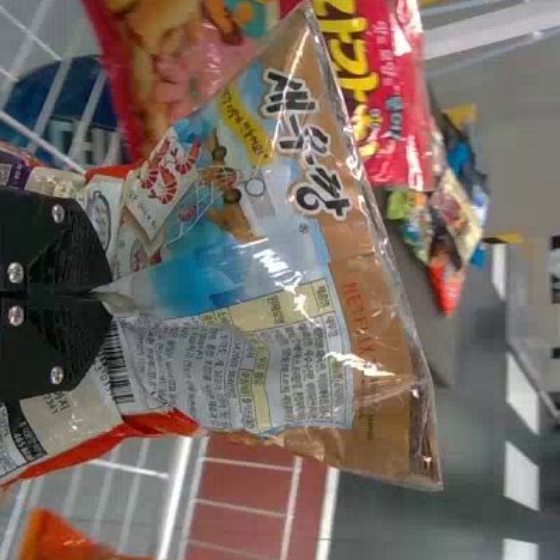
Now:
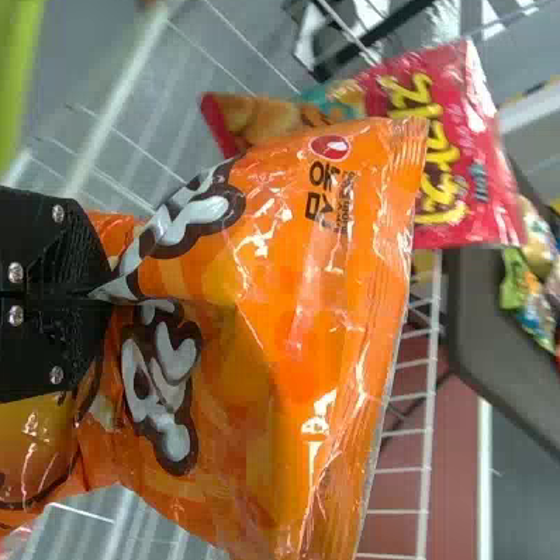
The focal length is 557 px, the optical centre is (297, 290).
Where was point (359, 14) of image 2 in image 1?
out of view
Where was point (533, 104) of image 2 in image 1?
[464, 33]
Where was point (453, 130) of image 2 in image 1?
[376, 53]
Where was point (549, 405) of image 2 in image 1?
[416, 313]
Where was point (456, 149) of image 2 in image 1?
[376, 76]
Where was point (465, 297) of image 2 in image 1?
hidden
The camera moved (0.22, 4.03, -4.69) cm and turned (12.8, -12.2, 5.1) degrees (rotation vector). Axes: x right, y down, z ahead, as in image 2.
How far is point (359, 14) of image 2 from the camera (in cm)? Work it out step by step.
Match in image 1: out of view, so can't triangulate
Depth by eye ~ 277.3 cm
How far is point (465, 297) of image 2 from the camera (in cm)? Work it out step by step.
Match in image 1: hidden, so can't triangulate
Depth by eye ~ 109.5 cm
